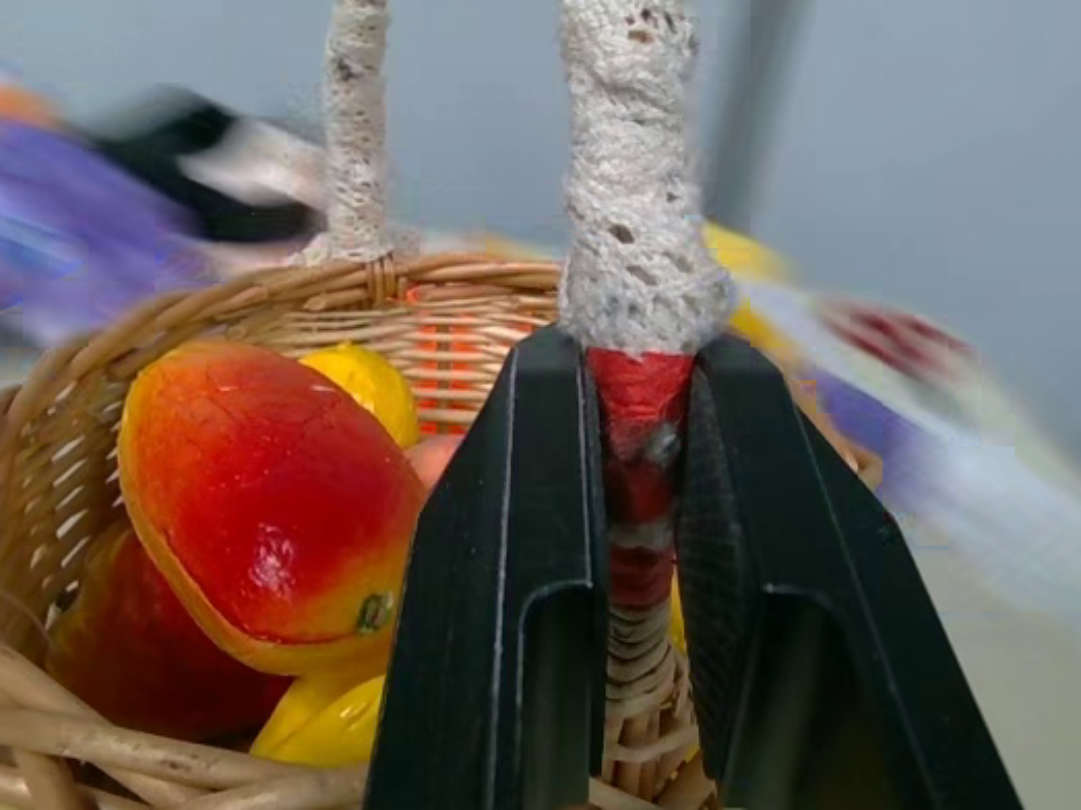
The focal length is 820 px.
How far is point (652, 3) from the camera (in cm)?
8.1
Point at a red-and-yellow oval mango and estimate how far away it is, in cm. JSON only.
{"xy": [263, 488], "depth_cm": 14.4}
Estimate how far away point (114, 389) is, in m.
0.206
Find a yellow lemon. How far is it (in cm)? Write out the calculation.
Position in the image: (373, 383)
Edge pixels: (327, 348), (416, 422)
Apparent size = sqrt((416 - 327)^2 + (422 - 348)^2) = 116 px
True size: about 3.4 cm
Depth = focal length * true size / apparent size = 820 * 3.4 / 116 = 24.0 cm
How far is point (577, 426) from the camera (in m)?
0.070
